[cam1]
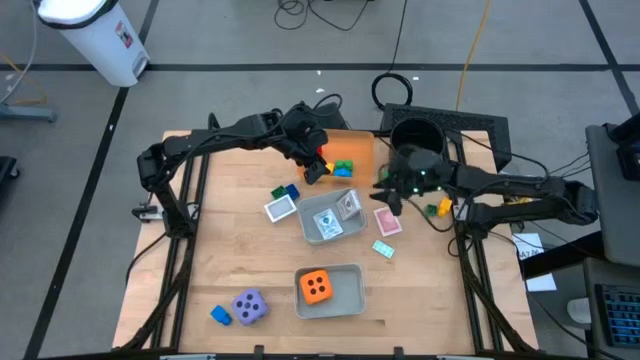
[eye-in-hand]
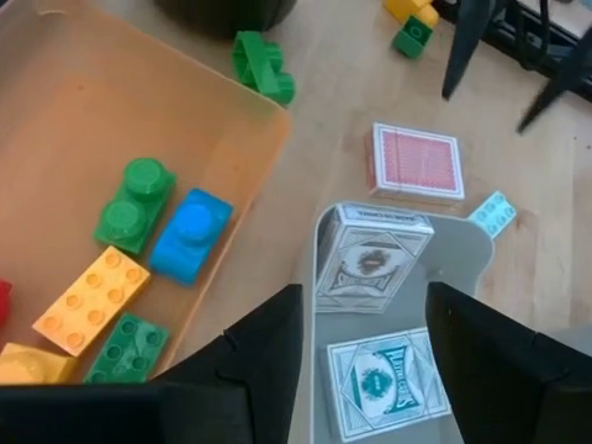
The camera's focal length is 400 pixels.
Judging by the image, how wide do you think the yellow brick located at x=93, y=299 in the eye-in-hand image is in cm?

About 3.3 centimeters.

